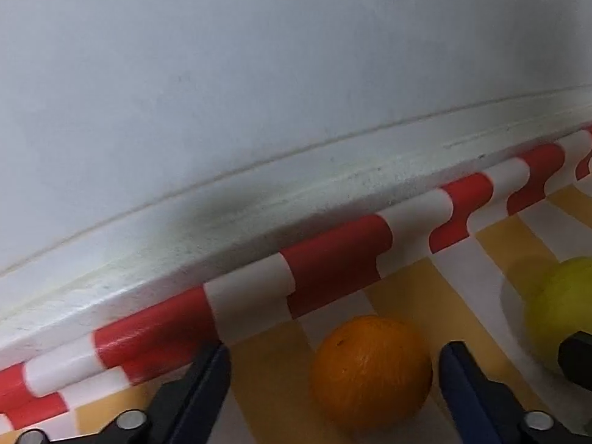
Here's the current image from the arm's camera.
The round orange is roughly 3.9 cm across.
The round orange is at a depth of 10.6 cm.
